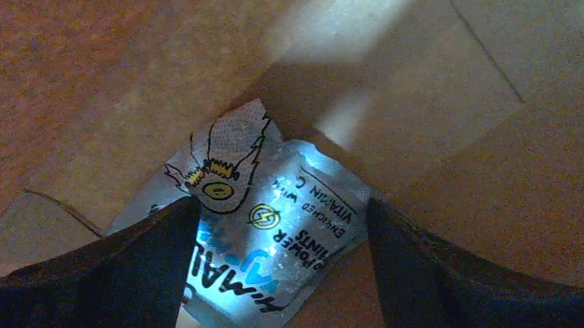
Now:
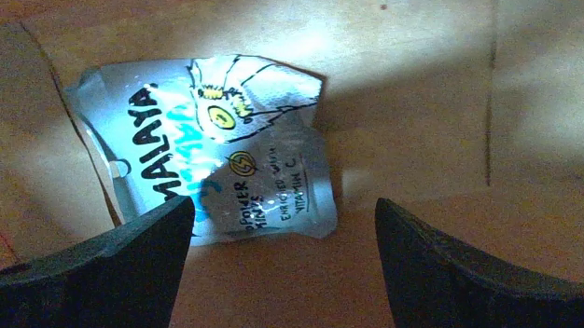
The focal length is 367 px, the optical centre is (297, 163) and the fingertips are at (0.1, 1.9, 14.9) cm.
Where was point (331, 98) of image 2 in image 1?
[279, 102]
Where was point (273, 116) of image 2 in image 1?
[253, 156]
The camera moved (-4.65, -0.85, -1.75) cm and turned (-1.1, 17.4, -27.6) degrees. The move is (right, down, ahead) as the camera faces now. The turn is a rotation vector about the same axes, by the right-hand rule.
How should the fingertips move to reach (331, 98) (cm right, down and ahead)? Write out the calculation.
Same point in image 1: (279, 102)
Lens distortion: small
Corrected for the turn = (279, 102) rotated by (1.1, -17.4, 27.6) degrees = (201, 63)
Shift in x = 201 - 331 = -130 px
Pixels from centre = 201 - 297 = -96 px
Depth = (focal length · move right - pixels from centre · move ahead) / shift = (367 · (-4.65) - (-96) · (-1.75)) / (-130) = (-1706.55 - 168) / (-130) = -1874.55 / (-130) = 14.4 cm
Right of the camera = (x - centre x) · depth / focal length = (331 - 297) · 14.4 / 367 = 1.3 cm
Down from the camera = (y - centre y) · depth / focal length = (98 - 163) · 14.4 / 367 = -2.6 cm
Offset = (right, down, depth) - fingertips = (1.3, -2.6, 14.4) - (0.1, 1.9, 14.9) = (1.2, -4.5, -0.5) cm
Would the fingertips close on that exact spot? no
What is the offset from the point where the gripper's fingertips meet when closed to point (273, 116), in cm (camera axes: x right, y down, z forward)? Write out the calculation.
Same point in image 1: (253, 156)
Lens distortion: small
Corrected for the turn = (253, 156) rotated by (1.1, -17.4, 27.6) degrees = (147, 99)
Shift in x = 147 - 273 = -126 px
Pixels from centre = 147 - 297 = -150 px
Depth = (focal length · move right - pixels from centre · move ahead) / shift = (367 · (-4.65) - (-150) · (-1.75)) / (-126) = (-1706.55 - 262.5) / (-126) = -1969.05 / (-126) = 15.6 cm
Right of the camera = (x - centre x) · depth / focal length = (273 - 297) · 15.6 / 367 = -1.0 cm
Down from the camera = (y - centre y) · depth / focal length = (116 - 163) · 15.6 / 367 = -2.0 cm
Offset = (right, down, depth) - fingertips = (-1.0, -2.0, 15.6) - (0.1, 1.9, 14.9) = (-1.1, -3.9, 0.7) cm
Would the fingertips close on that exact spot? no
